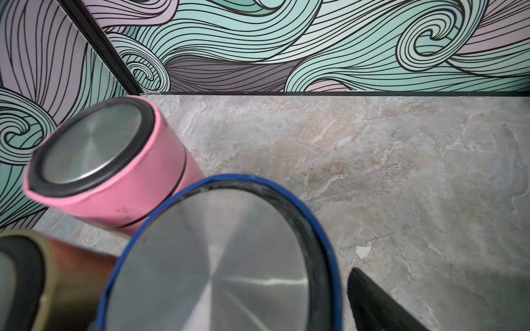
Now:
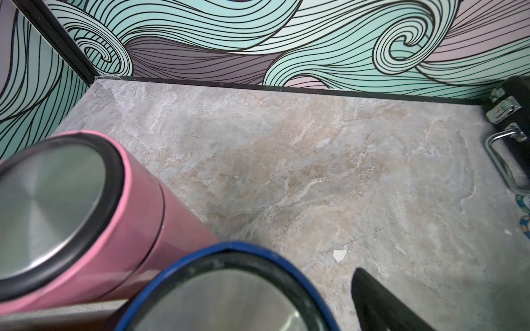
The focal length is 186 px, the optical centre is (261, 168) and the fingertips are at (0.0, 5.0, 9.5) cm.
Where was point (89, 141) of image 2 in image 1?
[134, 100]
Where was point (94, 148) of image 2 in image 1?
[136, 105]
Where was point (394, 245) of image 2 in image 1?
[427, 244]
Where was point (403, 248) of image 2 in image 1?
[438, 248]
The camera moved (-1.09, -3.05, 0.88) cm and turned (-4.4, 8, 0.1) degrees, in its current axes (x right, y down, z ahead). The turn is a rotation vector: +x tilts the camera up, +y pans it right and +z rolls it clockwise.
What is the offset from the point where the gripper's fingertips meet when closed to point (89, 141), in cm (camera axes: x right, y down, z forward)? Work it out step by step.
In image 1: (134, 100)
Lens distortion: small
Corrected for the turn = (134, 100) rotated by (4.4, -8, -0.1) degrees = (86, 74)
Parallax in y = 74 − 141 = -67 px
Pixels from centre = 74 − 168 = -94 px
Depth = (focal length × move down − pixels from centre × move ahead) ÷ parallax = (186 × (-3.05) − (-94) × 0.88) ÷ (-67) = (-567.3 − (-82.72)) ÷ (-67) = -484.58 ÷ (-67) = 7.2 cm
Right of the camera = (x − centre x) × depth ÷ focal length = (89 − 261) × 7.2 ÷ 186 = -6.7 cm
Down from the camera = (y − centre y) × depth ÷ focal length = (141 − 168) × 7.2 ÷ 186 = -1.0 cm
From the fingertips = (right, down, depth) − fingertips = (-6.7, -1.0, 7.2) − (0.0, 5.0, 9.5) = (-6.7, -6.0, -2.3) cm
Between the fingers? no
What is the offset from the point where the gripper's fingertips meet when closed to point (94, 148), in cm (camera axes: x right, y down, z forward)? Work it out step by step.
In image 1: (136, 105)
Lens distortion: small
Corrected for the turn = (136, 105) rotated by (4.4, -8, -0.1) degrees = (89, 80)
Parallax in y = 80 − 148 = -68 px
Pixels from centre = 80 − 168 = -88 px
Depth = (focal length × move down − pixels from centre × move ahead) ÷ parallax = (186 × (-3.05) − (-88) × 0.88) ÷ (-68) = (-567.3 − (-77.44)) ÷ (-68) = -489.86 ÷ (-68) = 7.2 cm
Right of the camera = (x − centre x) × depth ÷ focal length = (94 − 261) × 7.2 ÷ 186 = -6.5 cm
Down from the camera = (y − centre y) × depth ÷ focal length = (148 − 168) × 7.2 ÷ 186 = -0.8 cm
From the fingertips = (right, down, depth) − fingertips = (-6.5, -0.8, 7.2) − (0.0, 5.0, 9.5) = (-6.5, -5.8, -2.3) cm
Between the fingers? no
